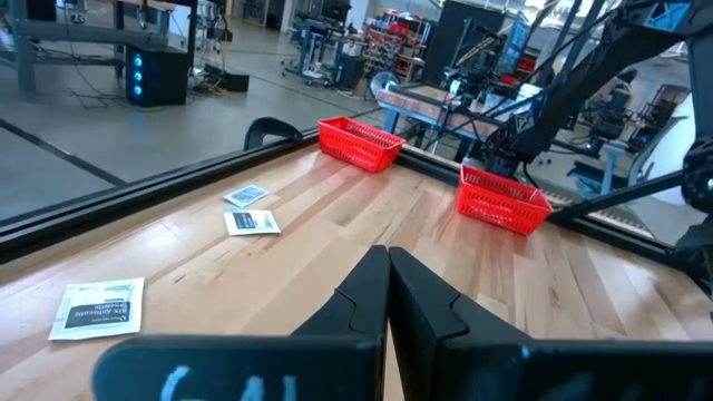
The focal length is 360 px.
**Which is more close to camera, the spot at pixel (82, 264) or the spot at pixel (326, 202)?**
spot at pixel (82, 264)

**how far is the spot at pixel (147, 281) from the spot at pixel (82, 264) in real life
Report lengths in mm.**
53

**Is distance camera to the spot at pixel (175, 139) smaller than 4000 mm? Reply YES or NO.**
YES

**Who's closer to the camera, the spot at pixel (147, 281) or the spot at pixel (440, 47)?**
spot at pixel (147, 281)

